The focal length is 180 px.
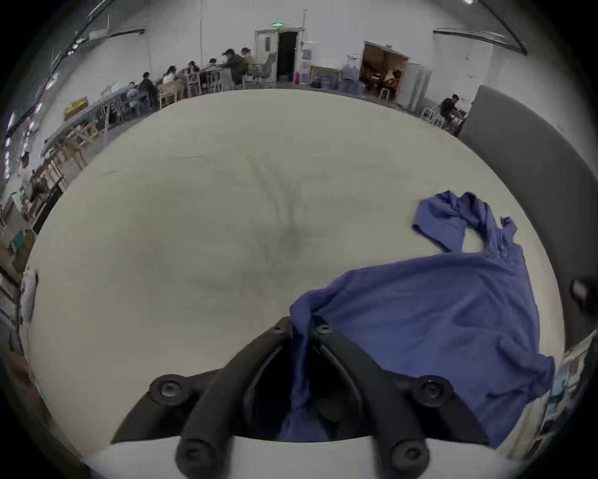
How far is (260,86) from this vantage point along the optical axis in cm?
351.6

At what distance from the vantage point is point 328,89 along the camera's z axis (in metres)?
4.132

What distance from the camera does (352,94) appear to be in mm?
4104

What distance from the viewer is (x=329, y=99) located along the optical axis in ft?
1.957

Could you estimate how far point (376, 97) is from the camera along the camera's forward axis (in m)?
4.668

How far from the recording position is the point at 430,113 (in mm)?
3452
